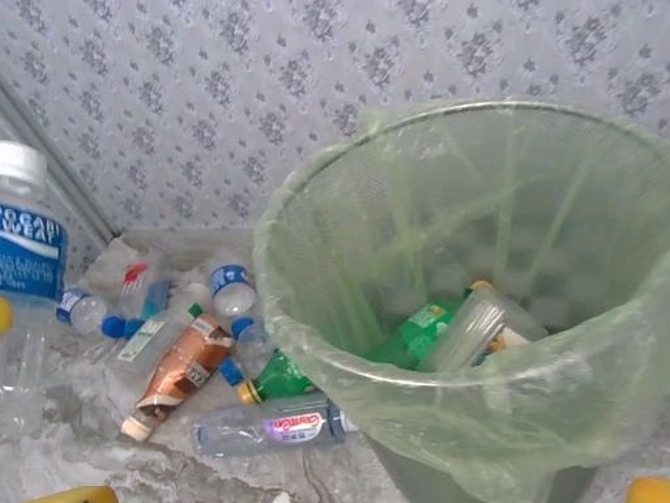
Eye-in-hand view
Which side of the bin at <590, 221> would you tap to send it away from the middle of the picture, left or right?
Left

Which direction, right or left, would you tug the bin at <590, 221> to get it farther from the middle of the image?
Right

